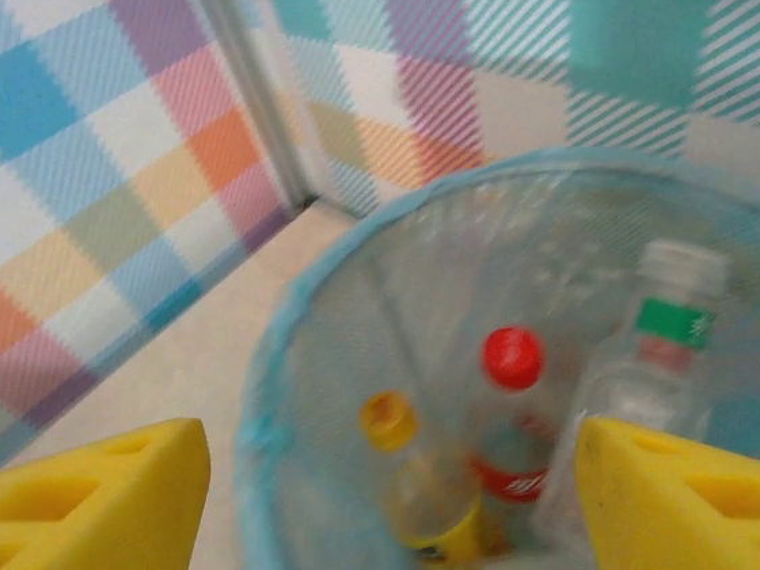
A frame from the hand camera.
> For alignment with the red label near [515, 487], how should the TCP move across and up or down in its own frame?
right: 3.0 in, down: 7.6 in
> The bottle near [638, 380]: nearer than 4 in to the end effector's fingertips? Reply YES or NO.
NO
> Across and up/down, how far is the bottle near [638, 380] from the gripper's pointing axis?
right: 4.7 in, down: 3.8 in
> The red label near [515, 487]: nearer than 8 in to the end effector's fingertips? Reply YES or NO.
NO
